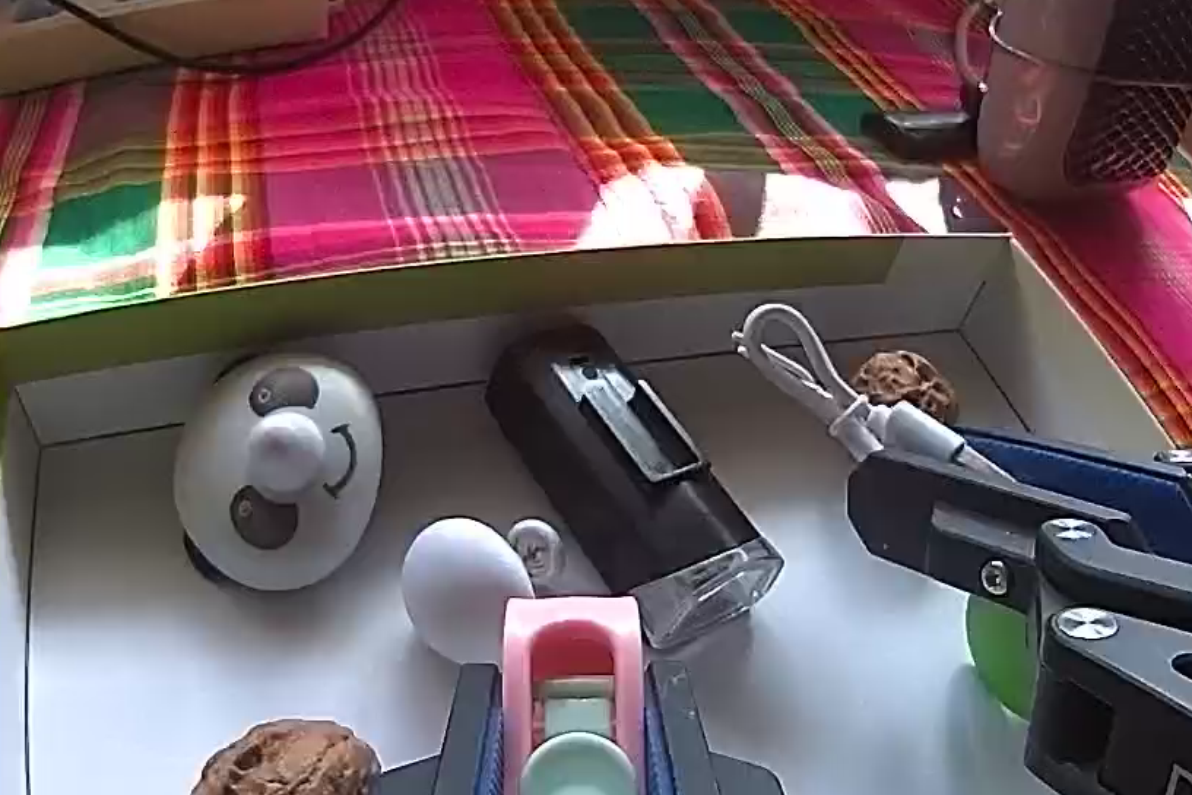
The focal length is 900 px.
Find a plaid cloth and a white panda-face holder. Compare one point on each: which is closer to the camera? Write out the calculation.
Plaid cloth: pixel (653, 111), depth ~ 29.7 cm
White panda-face holder: pixel (279, 453), depth ~ 14.9 cm
Depths: 14.9 < 29.7
Closer to the camera: white panda-face holder
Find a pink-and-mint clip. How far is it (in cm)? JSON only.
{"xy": [571, 652], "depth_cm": 11.5}
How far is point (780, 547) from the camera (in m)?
0.18
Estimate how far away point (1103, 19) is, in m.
0.23
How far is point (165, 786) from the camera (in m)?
0.13
